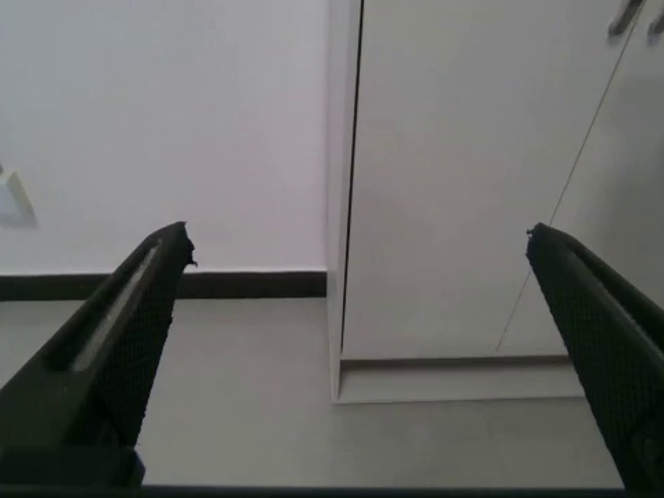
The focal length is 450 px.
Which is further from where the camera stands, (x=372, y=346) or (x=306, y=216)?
(x=306, y=216)

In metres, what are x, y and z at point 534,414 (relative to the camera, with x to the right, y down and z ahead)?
(0.380, 0.312, 0.843)

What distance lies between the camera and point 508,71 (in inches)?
17.62

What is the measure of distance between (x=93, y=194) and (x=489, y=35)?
2.367 feet

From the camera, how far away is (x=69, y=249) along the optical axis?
0.897 metres

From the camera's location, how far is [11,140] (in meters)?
0.749

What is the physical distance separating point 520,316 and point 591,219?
19.0 cm

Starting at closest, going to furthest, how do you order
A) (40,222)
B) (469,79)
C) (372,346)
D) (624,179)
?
(469,79), (624,179), (372,346), (40,222)

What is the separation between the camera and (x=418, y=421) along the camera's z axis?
81.9 centimetres

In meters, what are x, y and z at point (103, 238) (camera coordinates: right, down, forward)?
(-0.461, -0.021, 0.886)

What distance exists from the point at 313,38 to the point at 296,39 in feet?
0.084

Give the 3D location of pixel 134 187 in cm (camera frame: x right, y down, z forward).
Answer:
(-36.6, -11.4, 82.1)

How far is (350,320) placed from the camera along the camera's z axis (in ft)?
2.181

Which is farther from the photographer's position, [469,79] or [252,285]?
[252,285]

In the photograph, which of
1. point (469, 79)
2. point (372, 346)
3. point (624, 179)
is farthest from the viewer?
point (372, 346)

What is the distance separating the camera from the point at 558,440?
2.652ft

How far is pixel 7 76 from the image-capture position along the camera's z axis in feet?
2.259

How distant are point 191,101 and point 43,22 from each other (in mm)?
230

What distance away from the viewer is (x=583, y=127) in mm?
495

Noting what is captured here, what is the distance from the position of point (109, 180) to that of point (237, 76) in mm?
309

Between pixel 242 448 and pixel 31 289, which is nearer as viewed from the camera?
pixel 242 448

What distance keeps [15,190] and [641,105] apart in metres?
0.956

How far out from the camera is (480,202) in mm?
547
